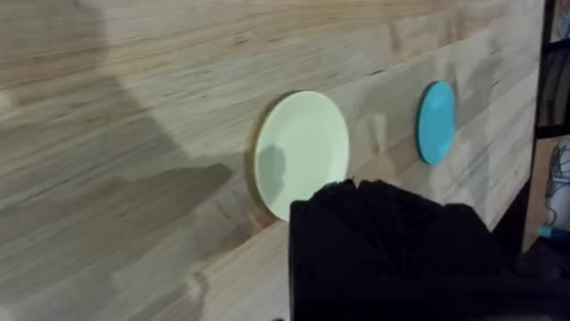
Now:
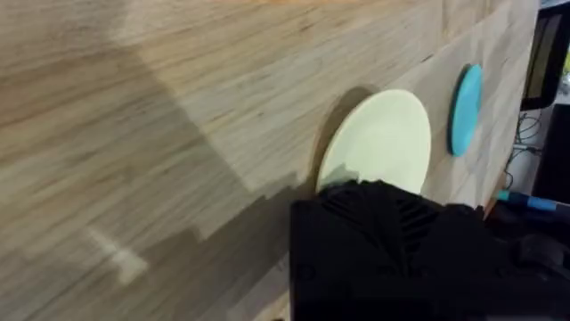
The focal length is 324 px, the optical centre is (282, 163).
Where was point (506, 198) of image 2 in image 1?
[548, 234]
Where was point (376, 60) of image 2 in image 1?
[315, 69]
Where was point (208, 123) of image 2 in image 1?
[162, 97]
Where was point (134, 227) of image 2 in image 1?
[109, 153]
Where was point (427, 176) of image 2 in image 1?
[394, 176]
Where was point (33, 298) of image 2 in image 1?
[46, 180]
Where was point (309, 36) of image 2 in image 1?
[245, 47]
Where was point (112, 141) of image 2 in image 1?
[97, 98]
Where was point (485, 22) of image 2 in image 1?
[454, 46]
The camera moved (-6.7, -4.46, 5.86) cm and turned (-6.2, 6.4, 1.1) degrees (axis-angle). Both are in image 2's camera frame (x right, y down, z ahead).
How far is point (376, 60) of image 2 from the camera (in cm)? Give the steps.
Same point in image 1: (315, 69)
Lens distortion: small
Corrected for the turn = (315, 69) rotated by (6.2, -6.4, -1.1) degrees = (277, 30)
Parallax in x = 277 - 376 = -99 px
Pixels from centre = 277 - 282 = -5 px
Depth = (focal length * move right - pixels from centre * move ahead) / parallax = (324 * (-6.7) - (-5) * 5.86) / (-99) = (-2170.8 - (-29.3)) / (-99) = -2141.5 / (-99) = 21.6 cm
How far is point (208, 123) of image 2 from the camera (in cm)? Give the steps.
Same point in image 1: (162, 97)
Lens distortion: small
Corrected for the turn = (162, 97) rotated by (6.2, -6.4, -1.1) degrees = (113, 58)
Parallax in x = 113 - 208 = -95 px
Pixels from centre = 113 - 282 = -169 px
Depth = (focal length * move right - pixels from centre * move ahead) / parallax = (324 * (-6.7) - (-169) * 5.86) / (-95) = (-2170.8 - (-990.34)) / (-95) = -1180.46 / (-95) = 12.4 cm
